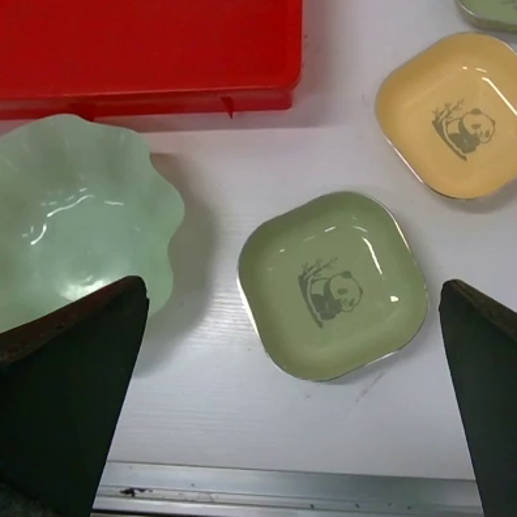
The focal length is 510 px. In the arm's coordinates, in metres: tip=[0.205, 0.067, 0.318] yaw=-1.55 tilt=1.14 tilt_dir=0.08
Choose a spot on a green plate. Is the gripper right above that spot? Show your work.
Green plate: at (332, 285)
Where the gripper would land: (349, 339)
Offset right in the picture ≈ -0.015 m
Offset up in the picture ≈ 0.047 m
Picture right, in the arm's axes = (cos(yaw), sin(yaw)) = (cos(-1.55), sin(-1.55)) = (0.021, -1.000)
Picture up, in the arm's axes = (-sin(yaw), cos(yaw)) = (1.000, 0.021)
Move = offset right * picture right + offset up * picture up = -0.015 * (0.021, -1.000) + 0.047 * (1.000, 0.021) = (0.047, 0.016) m
Goal = tip + move = (0.205, 0.067) + (0.047, 0.016) = (0.252, 0.083) m
Distance to move = sqrt(0.047^2 + 0.016^2) = 0.050 m
Lined up (within 0.02 m)? 0.050 >= 0.02, so no
